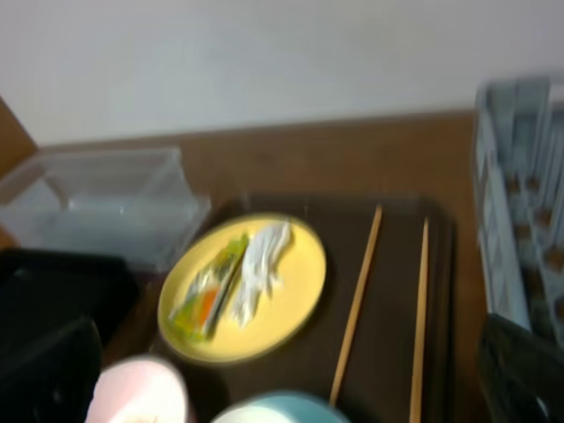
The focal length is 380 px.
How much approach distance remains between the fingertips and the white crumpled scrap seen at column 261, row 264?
About 28 cm

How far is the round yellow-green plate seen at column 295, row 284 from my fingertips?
About 31 cm

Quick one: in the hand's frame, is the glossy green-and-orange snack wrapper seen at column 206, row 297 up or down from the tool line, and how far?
19 cm down

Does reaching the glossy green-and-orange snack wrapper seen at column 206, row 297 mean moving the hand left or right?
Left

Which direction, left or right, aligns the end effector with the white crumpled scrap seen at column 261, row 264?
Left

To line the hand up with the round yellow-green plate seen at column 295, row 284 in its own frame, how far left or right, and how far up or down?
1 cm right and 17 cm down

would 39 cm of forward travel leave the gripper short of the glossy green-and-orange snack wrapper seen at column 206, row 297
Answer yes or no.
No

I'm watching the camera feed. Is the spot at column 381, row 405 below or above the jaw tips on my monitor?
Below

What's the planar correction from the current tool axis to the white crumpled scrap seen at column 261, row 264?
2 cm left and 15 cm down

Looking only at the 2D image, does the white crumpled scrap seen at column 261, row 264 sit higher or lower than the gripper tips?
Higher

